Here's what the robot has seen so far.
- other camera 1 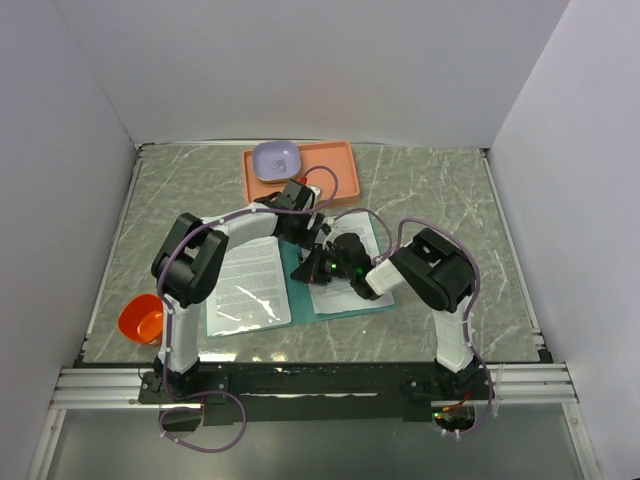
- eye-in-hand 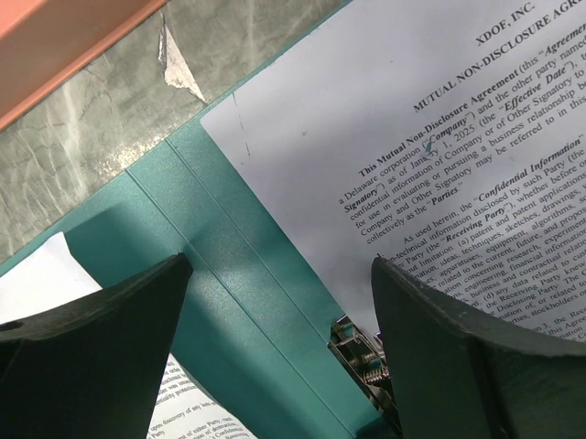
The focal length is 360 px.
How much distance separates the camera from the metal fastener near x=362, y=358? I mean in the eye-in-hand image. 16.3 centimetres
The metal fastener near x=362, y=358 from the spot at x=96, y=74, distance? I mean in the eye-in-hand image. 15.9 centimetres
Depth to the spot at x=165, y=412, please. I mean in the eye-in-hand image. 17.9 centimetres
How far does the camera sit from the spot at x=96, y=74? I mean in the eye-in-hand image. 12.8 centimetres
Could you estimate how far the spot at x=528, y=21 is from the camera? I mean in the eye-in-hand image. 11.9 centimetres
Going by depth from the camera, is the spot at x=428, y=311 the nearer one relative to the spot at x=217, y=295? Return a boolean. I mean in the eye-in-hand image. true
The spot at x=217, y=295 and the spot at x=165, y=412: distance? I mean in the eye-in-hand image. 7.4 centimetres
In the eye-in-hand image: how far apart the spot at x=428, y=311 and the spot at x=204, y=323 10.6 centimetres
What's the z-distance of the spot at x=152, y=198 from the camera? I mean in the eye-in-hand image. 14.3 centimetres
